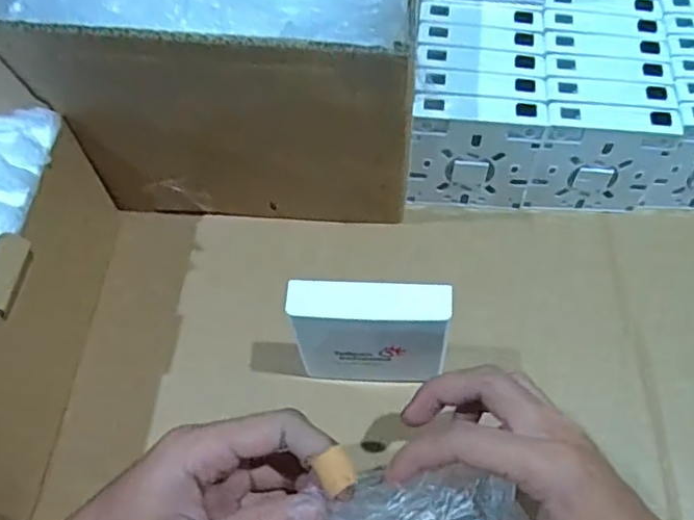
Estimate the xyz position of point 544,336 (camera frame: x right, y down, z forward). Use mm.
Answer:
(133, 51, 395)

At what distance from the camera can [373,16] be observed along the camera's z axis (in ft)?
1.30

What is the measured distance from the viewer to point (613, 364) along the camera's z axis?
383 millimetres

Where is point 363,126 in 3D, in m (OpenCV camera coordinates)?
(0.011, -0.077, 0.370)

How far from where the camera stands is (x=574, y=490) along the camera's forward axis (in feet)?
0.76

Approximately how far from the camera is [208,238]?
0.45m

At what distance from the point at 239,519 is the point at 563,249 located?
0.29 metres

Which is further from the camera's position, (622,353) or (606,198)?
(606,198)

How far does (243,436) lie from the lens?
0.27 m

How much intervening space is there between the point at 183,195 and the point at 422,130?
0.567 feet

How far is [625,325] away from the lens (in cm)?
39.8

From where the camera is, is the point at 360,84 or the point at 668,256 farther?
the point at 668,256

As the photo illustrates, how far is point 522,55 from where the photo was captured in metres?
0.41

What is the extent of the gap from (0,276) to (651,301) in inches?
15.44

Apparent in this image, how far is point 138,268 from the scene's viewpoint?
44.1 cm

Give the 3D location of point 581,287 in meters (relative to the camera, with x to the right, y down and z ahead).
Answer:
(0.165, 0.019, 0.415)

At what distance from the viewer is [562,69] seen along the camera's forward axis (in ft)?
1.33

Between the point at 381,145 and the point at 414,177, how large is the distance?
0.209ft

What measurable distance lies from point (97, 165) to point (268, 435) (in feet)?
0.78

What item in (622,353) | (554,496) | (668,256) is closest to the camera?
(554,496)

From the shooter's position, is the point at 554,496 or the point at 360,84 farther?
the point at 360,84

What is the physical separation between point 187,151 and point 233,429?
0.687 ft

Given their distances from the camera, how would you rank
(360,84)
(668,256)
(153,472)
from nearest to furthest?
(153,472), (360,84), (668,256)
